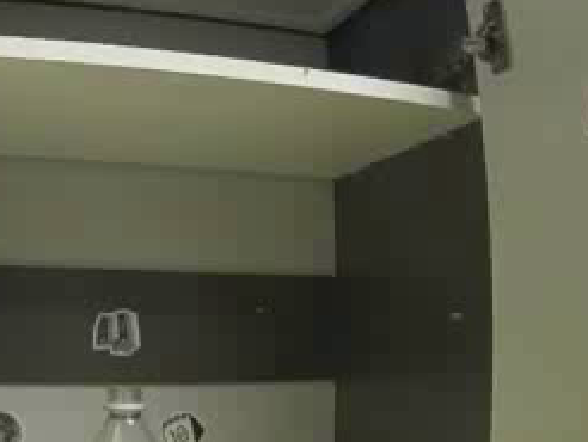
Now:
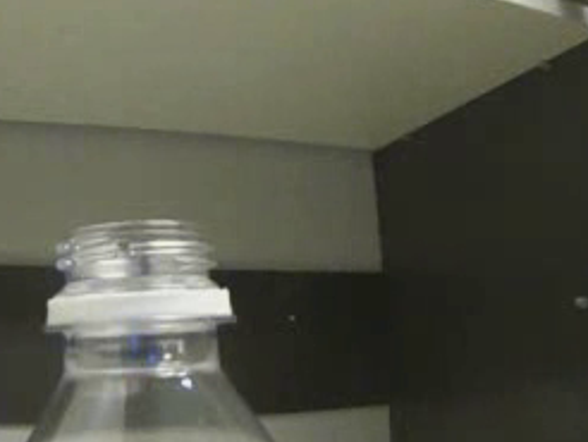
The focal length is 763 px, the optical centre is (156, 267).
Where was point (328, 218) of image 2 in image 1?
[298, 231]
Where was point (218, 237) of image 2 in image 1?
[211, 249]
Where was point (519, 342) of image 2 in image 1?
[418, 340]
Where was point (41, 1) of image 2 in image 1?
[73, 100]
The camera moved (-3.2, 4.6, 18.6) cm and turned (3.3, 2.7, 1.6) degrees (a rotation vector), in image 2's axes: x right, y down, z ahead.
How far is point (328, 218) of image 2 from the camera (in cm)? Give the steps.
In image 1: (298, 231)
Lens distortion: too large to triangulate
Depth by eye ≈ 59.1 cm
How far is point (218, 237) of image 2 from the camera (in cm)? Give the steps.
In image 1: (211, 249)
Lens distortion: small
Without the rotation = (211, 249) rotated by (-3.3, -2.7, -1.6) degrees = (175, 292)
Disparity in y = 292 - 237 = 55 px
Pixels from centre = 292 - 267 = 25 px
Depth = (focal length × move down - pixels from centre × move ahead) / disparity = (763 × 4.6 - 25 × 18.6) / 55 = (3509.8 - 465) / 55 = 3044.8 / 55 = 55.4 cm
